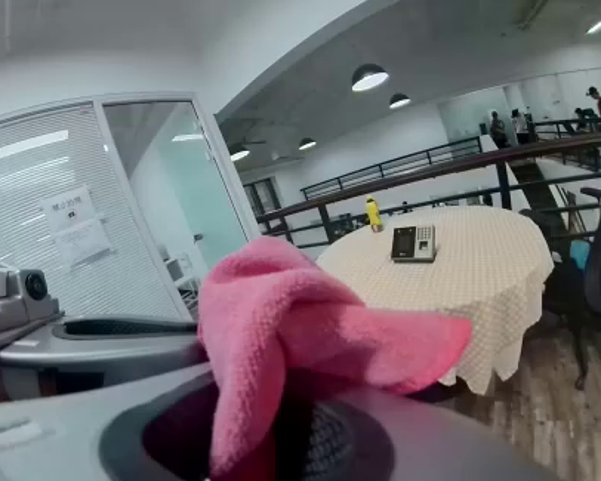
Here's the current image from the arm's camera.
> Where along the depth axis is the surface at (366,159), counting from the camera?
About 763 cm from the camera.
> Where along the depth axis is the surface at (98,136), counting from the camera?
About 126 cm from the camera.
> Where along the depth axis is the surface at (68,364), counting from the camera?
About 6 cm from the camera.
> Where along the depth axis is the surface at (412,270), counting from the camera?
About 83 cm from the camera.
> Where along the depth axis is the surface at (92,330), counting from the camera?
About 10 cm from the camera.
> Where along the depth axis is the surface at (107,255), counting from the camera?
About 127 cm from the camera.
